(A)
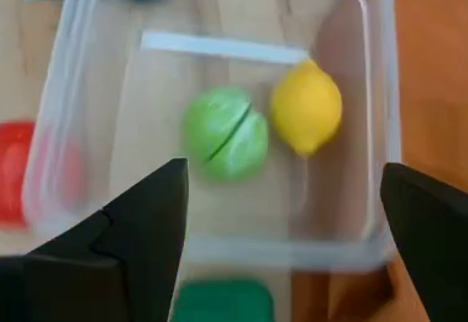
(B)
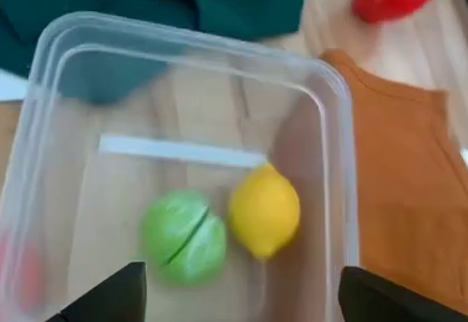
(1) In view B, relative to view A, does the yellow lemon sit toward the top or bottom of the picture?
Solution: bottom
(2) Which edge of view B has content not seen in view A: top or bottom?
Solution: top
